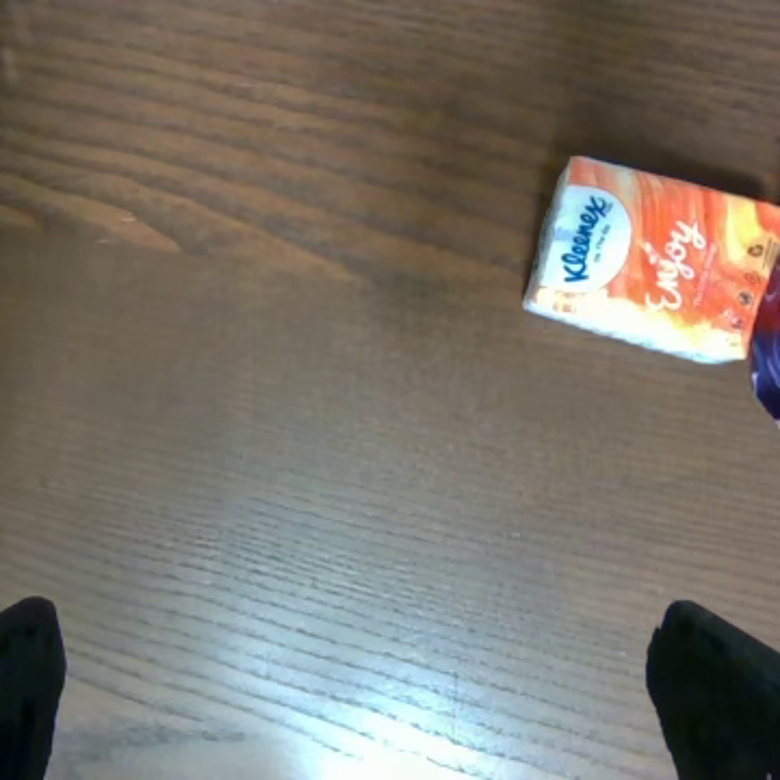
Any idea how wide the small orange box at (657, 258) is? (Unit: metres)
Something like 0.073 metres.
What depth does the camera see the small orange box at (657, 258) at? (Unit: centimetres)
Depth: 23.0 centimetres.
